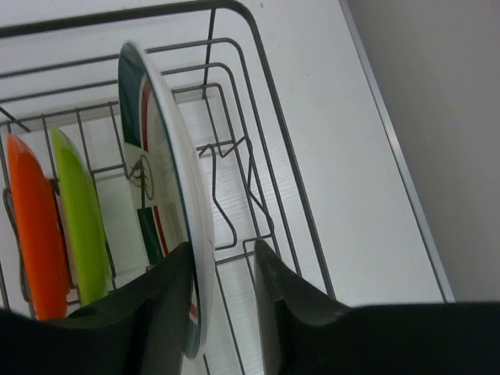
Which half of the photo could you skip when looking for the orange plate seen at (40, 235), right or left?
Right.
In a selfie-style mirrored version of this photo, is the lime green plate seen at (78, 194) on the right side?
Yes.
